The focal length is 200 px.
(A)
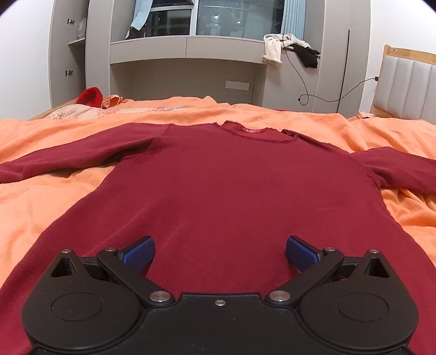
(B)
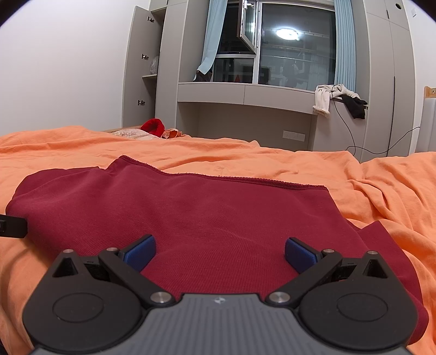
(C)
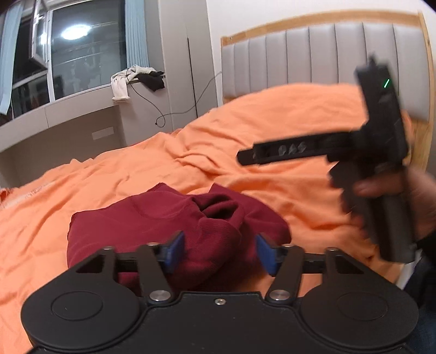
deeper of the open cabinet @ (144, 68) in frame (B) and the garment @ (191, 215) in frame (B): open cabinet
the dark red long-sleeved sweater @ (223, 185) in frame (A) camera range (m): 0.224
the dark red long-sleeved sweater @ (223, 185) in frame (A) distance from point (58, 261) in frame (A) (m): 0.177
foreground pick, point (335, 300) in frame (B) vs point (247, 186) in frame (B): point (335, 300) in frame (B)
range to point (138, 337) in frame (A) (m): 0.043
